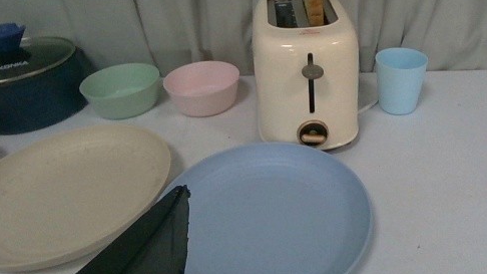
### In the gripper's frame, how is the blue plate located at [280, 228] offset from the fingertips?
0.034 metres to the left / 0.260 metres down / 0.220 metres forward

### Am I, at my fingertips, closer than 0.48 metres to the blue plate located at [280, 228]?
yep

